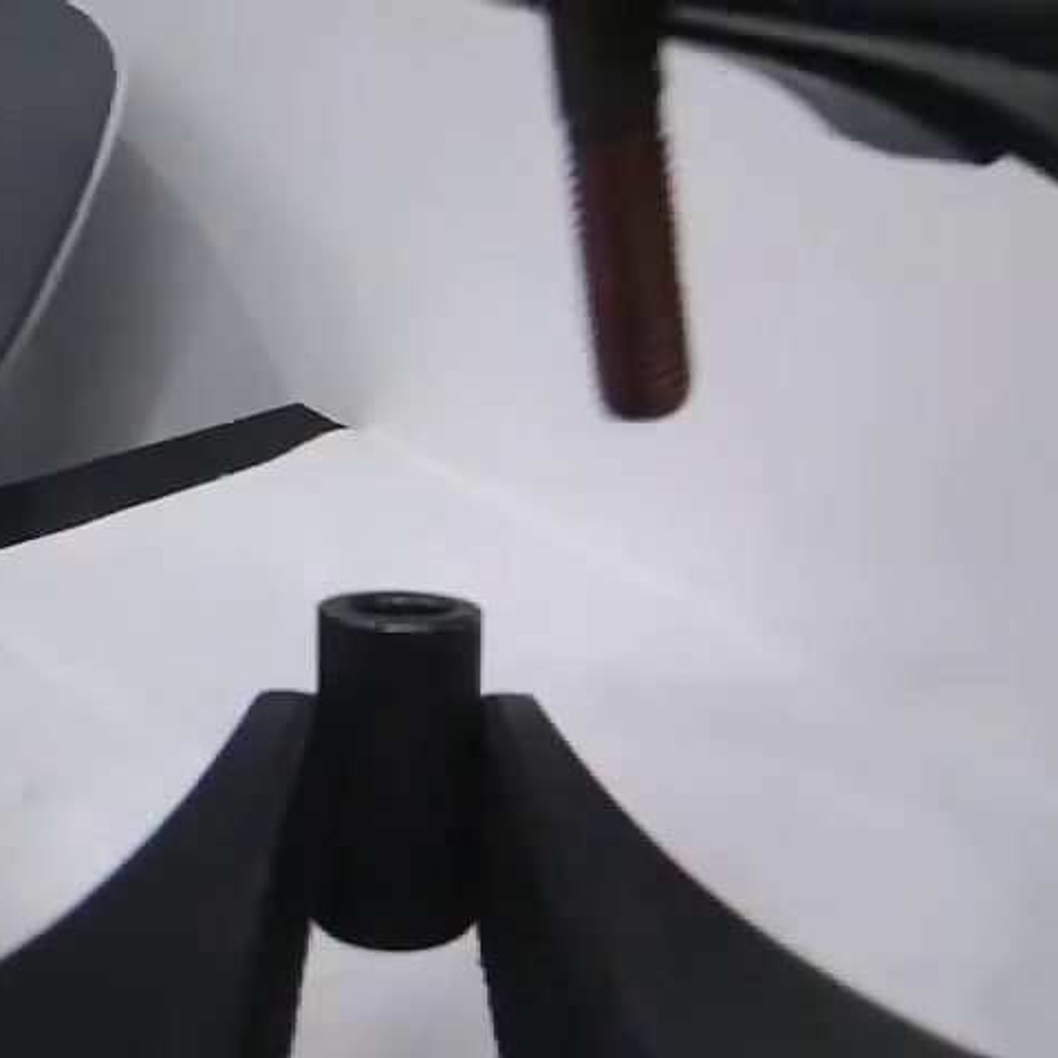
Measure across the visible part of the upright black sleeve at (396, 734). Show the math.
Physical size ~ 3.5 cm
Edges: (389, 949), (402, 592)
Size in the image = sqrt((402 - 389)**2 + (949 - 592)**2) = 357 px
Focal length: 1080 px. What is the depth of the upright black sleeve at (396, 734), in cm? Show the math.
Depth = focal length * physical size / size in the image = 1080 * 3.5 / 357 = 10.6 cm
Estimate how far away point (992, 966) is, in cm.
49.3
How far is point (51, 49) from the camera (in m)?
0.789
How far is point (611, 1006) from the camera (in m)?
0.063
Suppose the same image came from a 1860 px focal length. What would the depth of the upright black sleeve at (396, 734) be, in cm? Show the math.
Depth = focal length * physical size / size in the image = 1860 * 3.5 / 357 = 18.2 cm
